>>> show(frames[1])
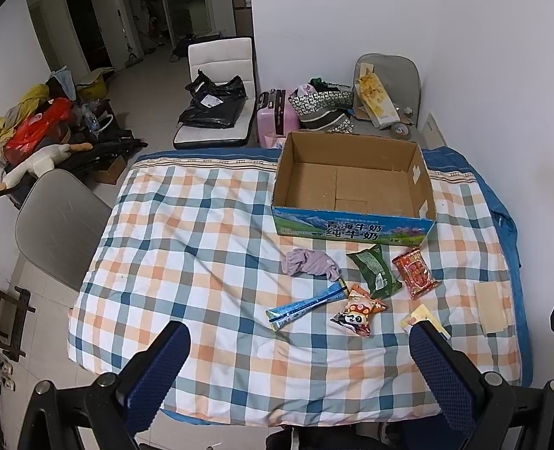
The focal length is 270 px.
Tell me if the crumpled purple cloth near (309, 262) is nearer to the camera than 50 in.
Yes.
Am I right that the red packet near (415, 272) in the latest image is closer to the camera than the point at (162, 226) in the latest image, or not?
Yes.
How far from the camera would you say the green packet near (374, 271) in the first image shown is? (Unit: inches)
Roughly 19.6 in.
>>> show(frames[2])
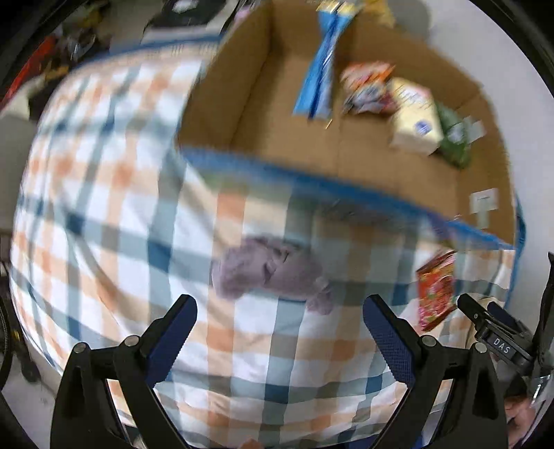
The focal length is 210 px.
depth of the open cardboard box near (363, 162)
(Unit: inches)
Roughly 8.9 in.
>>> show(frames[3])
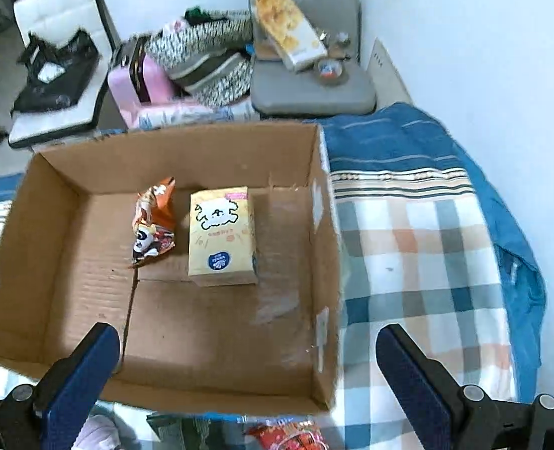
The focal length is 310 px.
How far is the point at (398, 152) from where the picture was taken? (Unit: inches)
Roughly 15.1 in.
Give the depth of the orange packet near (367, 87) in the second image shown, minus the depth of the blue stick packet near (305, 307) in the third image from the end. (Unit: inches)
-11.7 in.
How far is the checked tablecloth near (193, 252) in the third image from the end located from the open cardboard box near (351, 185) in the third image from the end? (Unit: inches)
Roughly 16.4 in.
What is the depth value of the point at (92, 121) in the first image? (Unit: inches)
Roughly 65.9 in.
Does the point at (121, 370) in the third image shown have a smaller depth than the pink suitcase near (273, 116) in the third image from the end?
Yes.
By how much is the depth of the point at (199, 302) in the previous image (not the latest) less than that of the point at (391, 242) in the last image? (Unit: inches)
5.3 in.
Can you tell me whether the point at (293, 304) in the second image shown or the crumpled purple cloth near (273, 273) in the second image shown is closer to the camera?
The crumpled purple cloth near (273, 273) in the second image shown.
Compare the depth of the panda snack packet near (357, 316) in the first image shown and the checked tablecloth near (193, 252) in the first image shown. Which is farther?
The checked tablecloth.
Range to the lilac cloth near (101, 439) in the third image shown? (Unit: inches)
Roughly 9.0 in.
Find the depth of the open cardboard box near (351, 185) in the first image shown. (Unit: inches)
Roughly 26.0 in.
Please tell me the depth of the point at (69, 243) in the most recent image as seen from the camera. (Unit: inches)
Roughly 13.2 in.
